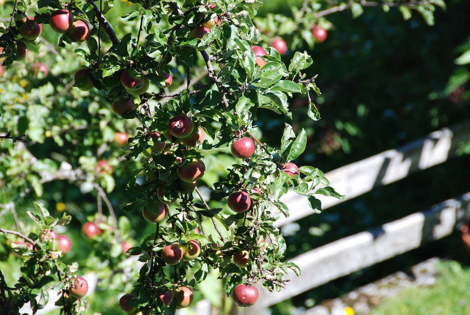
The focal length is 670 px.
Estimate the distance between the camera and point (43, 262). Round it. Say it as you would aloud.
one hundred eighty-seven centimetres
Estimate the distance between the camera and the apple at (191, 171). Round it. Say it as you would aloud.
one hundred sixty-two centimetres
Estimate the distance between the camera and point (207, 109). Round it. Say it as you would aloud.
one hundred sixty-one centimetres
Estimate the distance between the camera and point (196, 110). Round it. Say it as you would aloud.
one hundred sixty-four centimetres
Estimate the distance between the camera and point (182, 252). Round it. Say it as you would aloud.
one hundred seventy-one centimetres
